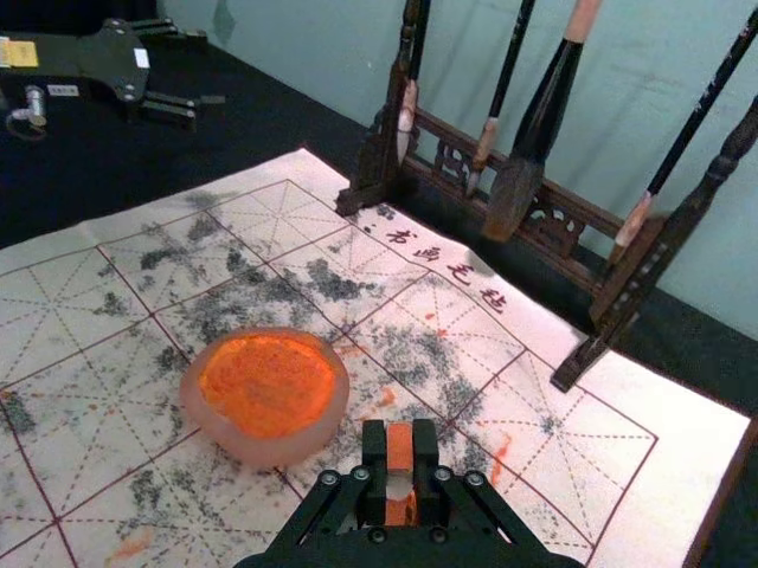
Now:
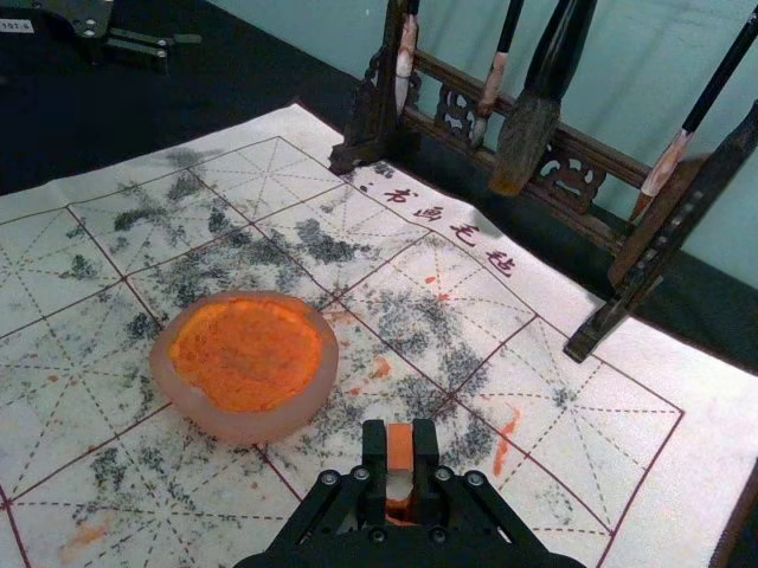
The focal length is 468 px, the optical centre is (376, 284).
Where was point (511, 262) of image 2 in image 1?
[502, 299]
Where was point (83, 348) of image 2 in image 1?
[118, 379]
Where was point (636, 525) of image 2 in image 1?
[615, 540]
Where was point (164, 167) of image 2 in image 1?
[183, 209]
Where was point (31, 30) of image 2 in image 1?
[76, 93]
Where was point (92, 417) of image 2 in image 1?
[129, 442]
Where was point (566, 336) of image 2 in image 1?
[553, 368]
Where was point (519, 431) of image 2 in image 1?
[510, 454]
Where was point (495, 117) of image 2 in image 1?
[488, 171]
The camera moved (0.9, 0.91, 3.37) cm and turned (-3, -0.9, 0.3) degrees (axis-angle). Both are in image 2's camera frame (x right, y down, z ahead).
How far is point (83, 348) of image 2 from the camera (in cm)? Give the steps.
In image 1: (118, 379)
Lens distortion: small
With the camera's turn undone = (118, 379) rotated by (3, 0.9, -0.3) degrees = (130, 354)
Disparity in x = 130 - 83 = 47 px
Pixels from centre = 130 - 376 = -246 px
Depth = (focal length * move right - pixels from centre * move ahead) / disparity = (468 * 0.9 - (-246) * 3.37) / 47 = (421.2 - (-829.02)) / 47 = 1250.22 / 47 = 26.6 cm
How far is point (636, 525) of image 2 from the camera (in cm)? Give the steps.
In image 1: (615, 540)
Lens distortion: small
With the camera's turn undone = (615, 540) rotated by (3, 0.9, -0.3) degrees = (619, 510)
Disparity in x = 619 - 636 = -17 px
Pixels from centre = 619 - 376 = 243 px
Depth = (focal length * move right - pixels from centre * move ahead) / disparity = (468 * 0.9 - 243 * 3.37) / (-17) = (421.2 - 818.91) / (-17) = -397.71 / (-17) = 23.4 cm
